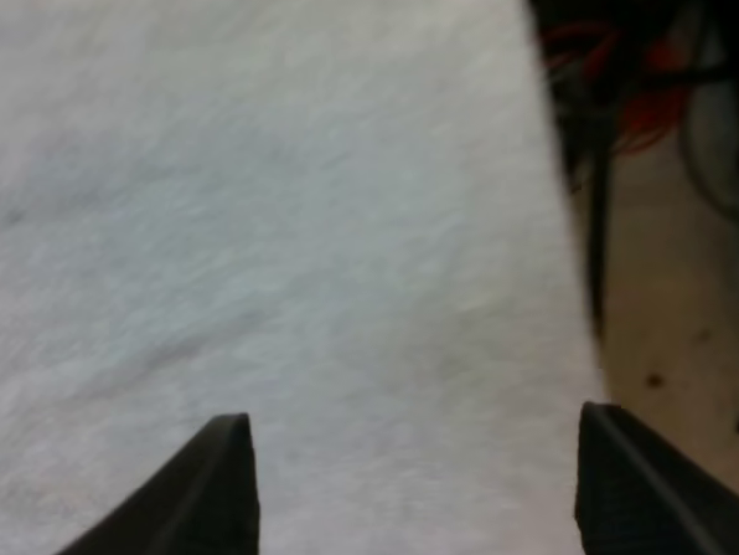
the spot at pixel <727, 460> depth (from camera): 122.5 centimeters.
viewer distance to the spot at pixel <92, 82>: 42.1 centimeters.
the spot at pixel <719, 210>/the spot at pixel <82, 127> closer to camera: The spot at pixel <82, 127>.
